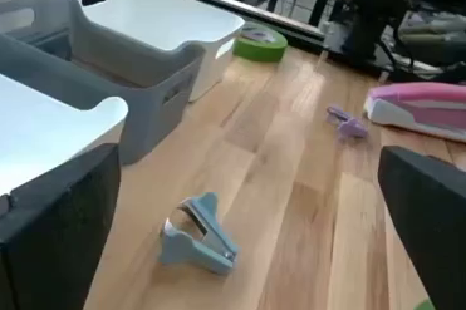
Is the pale blue stapler remover at <210, 252> right of the gripper or left of it?
[1] right
[2] left
Answer: 2
Measured only along the gripper's pointing direction, how far away from the fingertips is the pale blue stapler remover at <210, 252>?
[1] 12.5 cm
[2] 29.8 cm
[3] 46.1 cm
[4] 19.3 cm
Answer: 1
Need the vertical delta between the gripper's pointing axis and the pale blue stapler remover at <210, 252> in gripper coordinates.
[1] 13.4 cm up
[2] 13.4 cm down
Answer: 2
